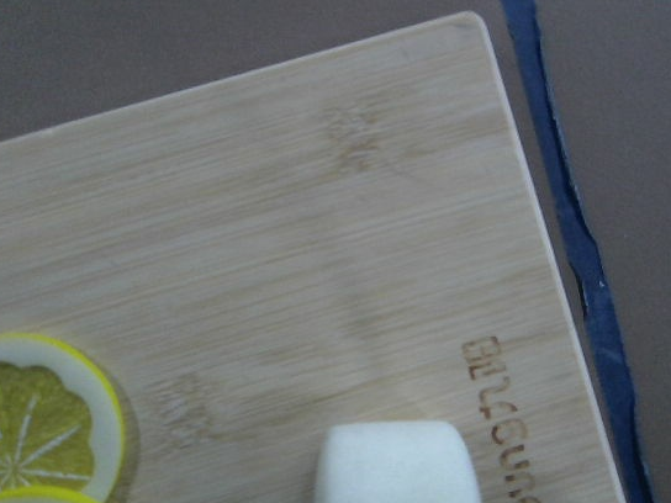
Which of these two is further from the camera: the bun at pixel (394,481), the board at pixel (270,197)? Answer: the board
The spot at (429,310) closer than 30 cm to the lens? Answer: yes
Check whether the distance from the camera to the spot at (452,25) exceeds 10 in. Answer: no
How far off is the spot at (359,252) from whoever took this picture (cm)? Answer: ~15.1 cm
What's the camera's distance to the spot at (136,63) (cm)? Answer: ~16.6 cm
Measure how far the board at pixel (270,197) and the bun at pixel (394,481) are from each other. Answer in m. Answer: ~0.077 m
